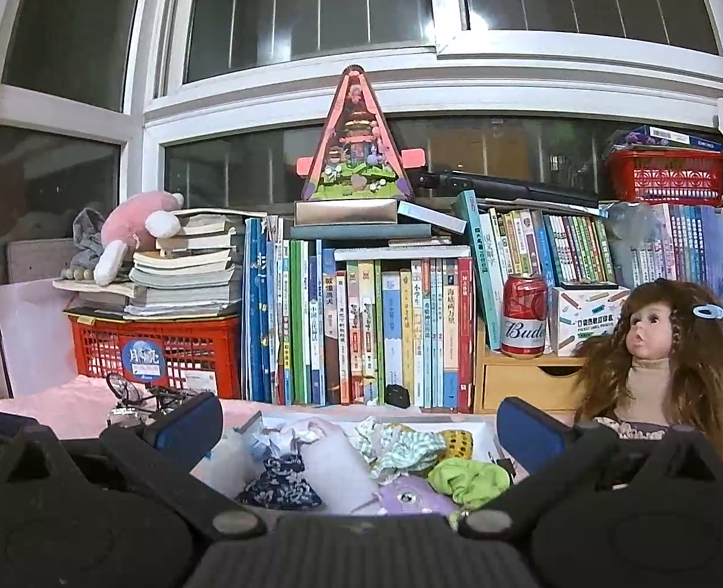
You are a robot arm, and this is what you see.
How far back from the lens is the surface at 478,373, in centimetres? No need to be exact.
61 cm
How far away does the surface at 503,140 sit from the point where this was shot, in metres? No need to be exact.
0.82 m
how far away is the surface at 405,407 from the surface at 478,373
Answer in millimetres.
134 mm
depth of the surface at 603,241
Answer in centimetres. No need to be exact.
61 cm
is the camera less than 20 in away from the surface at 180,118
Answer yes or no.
No
